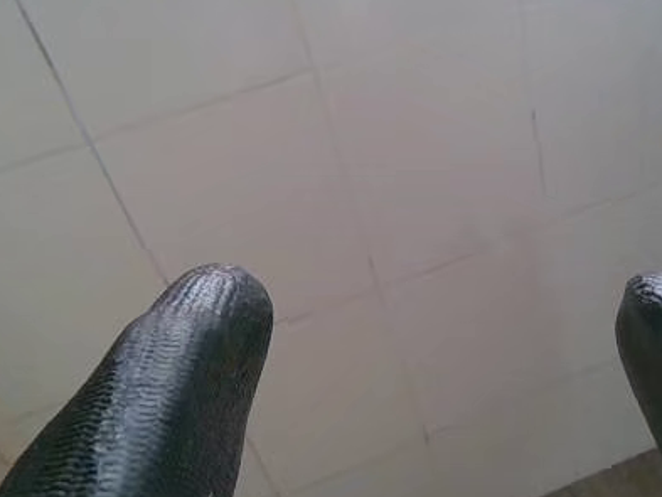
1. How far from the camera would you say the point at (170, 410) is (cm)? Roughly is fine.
Around 7 cm
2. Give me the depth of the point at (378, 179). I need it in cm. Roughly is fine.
Around 66 cm
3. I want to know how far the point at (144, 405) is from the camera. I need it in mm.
Around 67 mm
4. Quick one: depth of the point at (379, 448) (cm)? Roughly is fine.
Around 87 cm
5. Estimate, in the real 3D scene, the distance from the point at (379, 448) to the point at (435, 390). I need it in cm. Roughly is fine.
Around 11 cm
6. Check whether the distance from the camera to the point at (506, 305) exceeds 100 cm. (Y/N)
N
